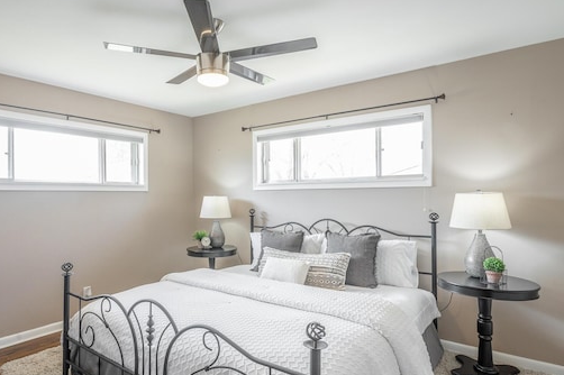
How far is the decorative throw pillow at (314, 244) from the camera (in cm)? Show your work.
Endpoints: (302, 242), (325, 242)
Real size ≈ 22.5 cm
Size in the image = 325 − 302 = 23 px
Focal length ≈ 360 px
Depth = focal length × real size ÷ size in the image = 360 × 22.5 ÷ 23 = 352.2 cm
